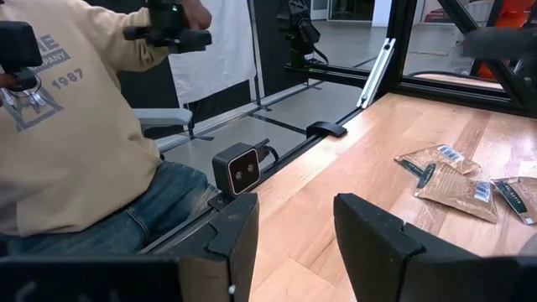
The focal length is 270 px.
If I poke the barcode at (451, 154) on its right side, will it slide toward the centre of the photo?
yes
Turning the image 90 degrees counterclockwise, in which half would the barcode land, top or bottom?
top
